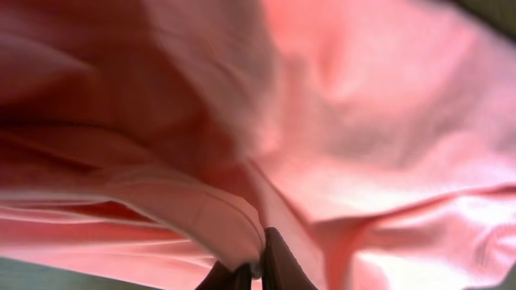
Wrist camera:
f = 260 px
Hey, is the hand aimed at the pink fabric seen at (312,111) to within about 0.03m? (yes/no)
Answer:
no
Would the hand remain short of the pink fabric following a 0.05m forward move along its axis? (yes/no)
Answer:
no
